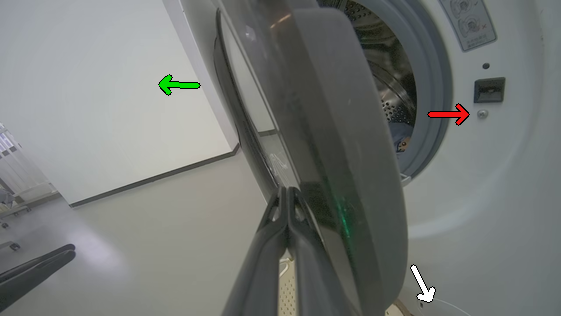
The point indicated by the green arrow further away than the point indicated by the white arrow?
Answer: yes
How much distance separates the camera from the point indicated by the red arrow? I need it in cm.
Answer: 18.5 centimeters
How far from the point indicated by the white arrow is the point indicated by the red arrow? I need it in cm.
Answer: 28.5 centimeters
